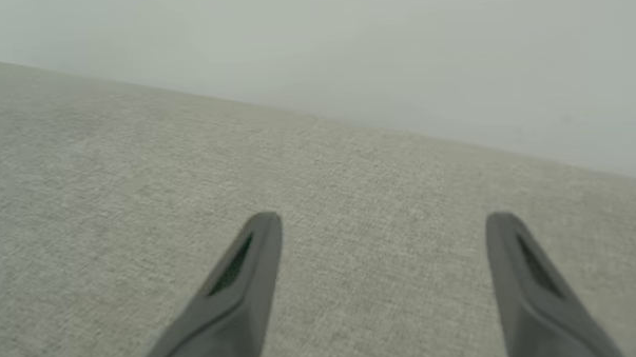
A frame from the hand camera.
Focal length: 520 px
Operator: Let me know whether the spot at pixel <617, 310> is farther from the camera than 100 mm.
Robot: Yes.
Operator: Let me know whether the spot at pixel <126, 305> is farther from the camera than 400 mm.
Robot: No.
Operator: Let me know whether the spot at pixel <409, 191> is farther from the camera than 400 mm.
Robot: No.
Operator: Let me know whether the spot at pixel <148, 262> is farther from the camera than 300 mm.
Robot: No.
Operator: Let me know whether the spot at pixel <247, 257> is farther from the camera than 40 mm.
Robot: Yes.
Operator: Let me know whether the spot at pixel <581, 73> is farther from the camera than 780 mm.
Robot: No.
